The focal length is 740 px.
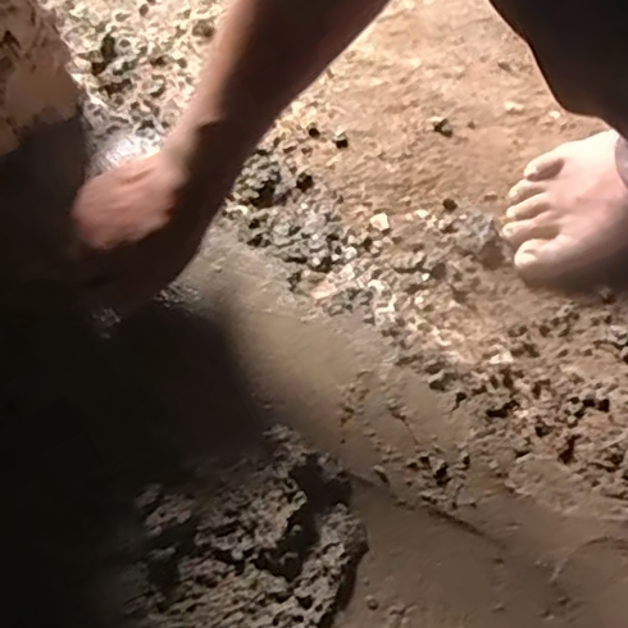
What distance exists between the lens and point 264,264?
576 millimetres

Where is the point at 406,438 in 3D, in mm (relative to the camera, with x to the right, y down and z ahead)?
(66, 88, 523)

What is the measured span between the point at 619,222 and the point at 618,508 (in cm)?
20.6

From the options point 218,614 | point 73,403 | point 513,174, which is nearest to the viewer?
point 218,614

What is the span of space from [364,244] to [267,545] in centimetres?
24.0

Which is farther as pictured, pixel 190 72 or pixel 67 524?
pixel 190 72

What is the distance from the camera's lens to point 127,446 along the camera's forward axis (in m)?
0.528

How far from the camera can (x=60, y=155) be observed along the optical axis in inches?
24.19

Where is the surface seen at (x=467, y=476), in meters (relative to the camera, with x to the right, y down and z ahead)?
(0.106, 0.112, 0.512)

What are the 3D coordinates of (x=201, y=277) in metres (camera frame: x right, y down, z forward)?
(-0.087, -0.028, 0.572)

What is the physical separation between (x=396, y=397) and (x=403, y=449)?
1.44 inches

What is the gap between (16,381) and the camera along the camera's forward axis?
0.538 meters

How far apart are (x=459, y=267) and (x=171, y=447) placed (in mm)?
256

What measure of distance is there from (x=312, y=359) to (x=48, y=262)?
0.654 feet

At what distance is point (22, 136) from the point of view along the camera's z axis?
1.977 feet

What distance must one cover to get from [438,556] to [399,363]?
13.6cm

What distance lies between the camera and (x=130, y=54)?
657mm

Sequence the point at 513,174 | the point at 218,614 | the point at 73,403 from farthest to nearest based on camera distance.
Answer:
1. the point at 513,174
2. the point at 73,403
3. the point at 218,614

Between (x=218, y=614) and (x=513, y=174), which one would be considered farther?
(x=513, y=174)

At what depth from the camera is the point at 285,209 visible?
59.8cm

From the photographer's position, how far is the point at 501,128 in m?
0.632

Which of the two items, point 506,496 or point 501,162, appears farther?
point 501,162

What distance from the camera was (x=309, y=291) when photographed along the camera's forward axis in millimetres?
569
